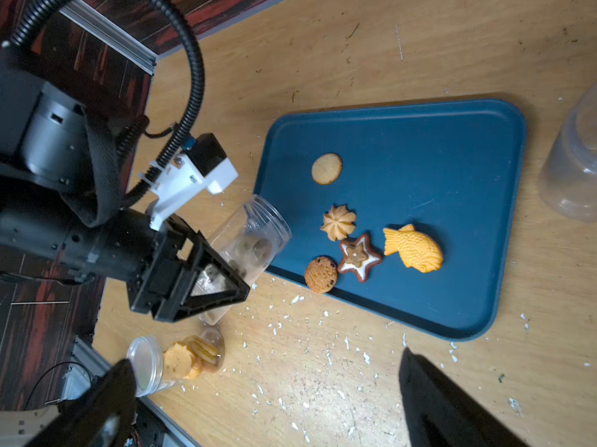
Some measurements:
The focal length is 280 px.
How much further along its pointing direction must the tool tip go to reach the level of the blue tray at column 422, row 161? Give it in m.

Around 0.237 m forward.

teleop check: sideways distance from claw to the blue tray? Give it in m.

About 0.170 m to the right, I think.

